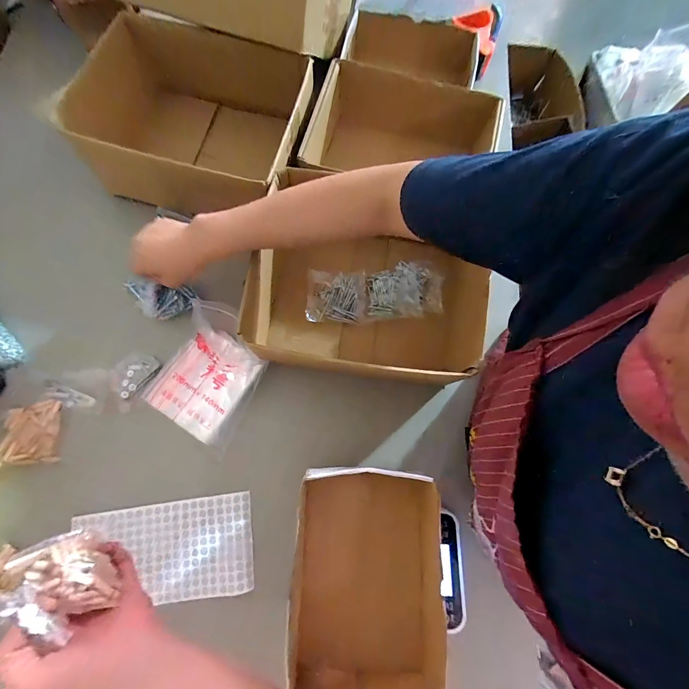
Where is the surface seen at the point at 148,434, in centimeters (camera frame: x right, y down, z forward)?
(-28.4, 13.1, 49.2)

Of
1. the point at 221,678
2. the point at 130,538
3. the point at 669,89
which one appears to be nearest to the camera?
the point at 221,678

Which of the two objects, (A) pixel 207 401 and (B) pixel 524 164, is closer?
(B) pixel 524 164

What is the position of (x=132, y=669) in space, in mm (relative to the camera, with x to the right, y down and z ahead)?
(-169, 259, 270)

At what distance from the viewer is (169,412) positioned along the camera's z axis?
1.626ft

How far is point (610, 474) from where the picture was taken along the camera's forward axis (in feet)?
0.606

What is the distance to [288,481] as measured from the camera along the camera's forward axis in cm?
48.6

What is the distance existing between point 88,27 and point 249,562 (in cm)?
92.5

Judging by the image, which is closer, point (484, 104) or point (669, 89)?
point (484, 104)

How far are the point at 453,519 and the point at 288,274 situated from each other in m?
0.430

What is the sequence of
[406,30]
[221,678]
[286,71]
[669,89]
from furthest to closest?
[669,89], [406,30], [286,71], [221,678]

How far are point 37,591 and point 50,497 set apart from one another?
21.8cm

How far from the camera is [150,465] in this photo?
0.485 metres

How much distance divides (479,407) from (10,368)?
66.5 cm

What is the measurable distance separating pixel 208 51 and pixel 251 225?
0.406 m

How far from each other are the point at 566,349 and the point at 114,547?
459 mm

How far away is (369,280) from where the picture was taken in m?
0.561

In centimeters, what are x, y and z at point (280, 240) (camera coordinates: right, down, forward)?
(-7.8, -12.7, 41.5)

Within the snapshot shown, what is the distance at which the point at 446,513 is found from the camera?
18.58 inches

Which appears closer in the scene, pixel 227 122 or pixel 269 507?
pixel 269 507

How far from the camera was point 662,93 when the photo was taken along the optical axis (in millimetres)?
1153

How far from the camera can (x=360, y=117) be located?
69.6cm

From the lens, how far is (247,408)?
0.495m
